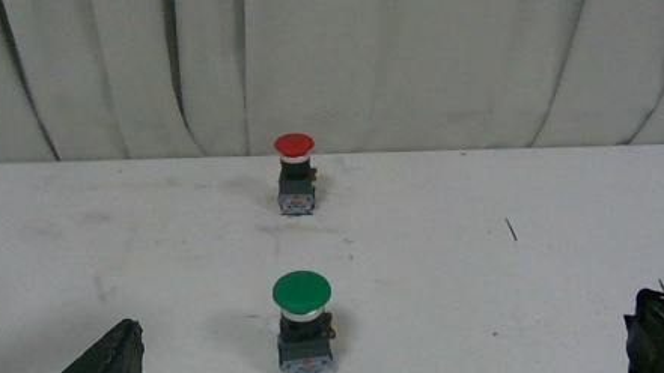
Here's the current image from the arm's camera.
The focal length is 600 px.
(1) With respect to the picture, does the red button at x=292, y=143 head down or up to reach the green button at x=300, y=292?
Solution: down
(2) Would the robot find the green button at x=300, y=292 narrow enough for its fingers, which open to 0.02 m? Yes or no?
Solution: No
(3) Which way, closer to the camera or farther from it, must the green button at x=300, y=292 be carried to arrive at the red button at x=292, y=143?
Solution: farther
